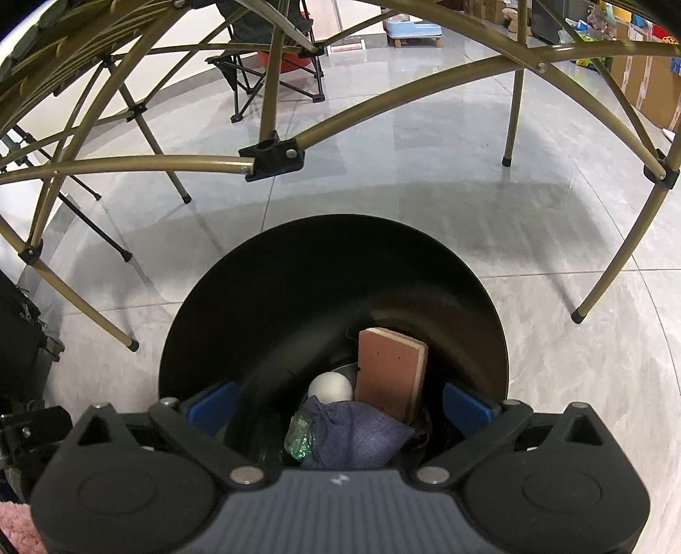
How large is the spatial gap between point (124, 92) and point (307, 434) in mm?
746

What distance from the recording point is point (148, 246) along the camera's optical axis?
0.69m

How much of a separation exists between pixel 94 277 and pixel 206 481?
92.6cm

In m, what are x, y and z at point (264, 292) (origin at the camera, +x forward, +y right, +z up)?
(0.267, -0.067, 0.014)

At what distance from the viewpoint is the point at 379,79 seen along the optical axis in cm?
99.8

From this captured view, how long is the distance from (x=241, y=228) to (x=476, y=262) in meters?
0.48

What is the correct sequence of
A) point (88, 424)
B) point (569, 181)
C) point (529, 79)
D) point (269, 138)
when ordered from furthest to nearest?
point (529, 79) → point (569, 181) → point (269, 138) → point (88, 424)

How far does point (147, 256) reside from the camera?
2.196 feet

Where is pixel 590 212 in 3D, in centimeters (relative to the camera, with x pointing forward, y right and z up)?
(53.7, 57.1, 22.1)

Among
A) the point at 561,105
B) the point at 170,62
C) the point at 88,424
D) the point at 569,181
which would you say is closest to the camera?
the point at 88,424

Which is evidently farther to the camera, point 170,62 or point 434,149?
point 170,62

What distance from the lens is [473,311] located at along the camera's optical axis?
19.9 centimetres

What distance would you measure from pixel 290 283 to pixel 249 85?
1.36 m

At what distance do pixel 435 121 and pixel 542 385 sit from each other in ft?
2.48

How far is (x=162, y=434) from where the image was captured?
0.07 meters

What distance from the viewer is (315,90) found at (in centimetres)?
100.5

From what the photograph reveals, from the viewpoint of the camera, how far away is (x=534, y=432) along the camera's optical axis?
73 millimetres

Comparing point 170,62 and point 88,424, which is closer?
point 88,424

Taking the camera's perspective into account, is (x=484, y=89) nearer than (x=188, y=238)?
No

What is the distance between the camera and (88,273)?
2.288 feet

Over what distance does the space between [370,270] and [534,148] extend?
0.77m

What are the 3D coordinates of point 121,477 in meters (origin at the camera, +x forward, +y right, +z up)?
(0.045, -0.045, -0.034)

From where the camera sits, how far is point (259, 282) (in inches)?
10.07
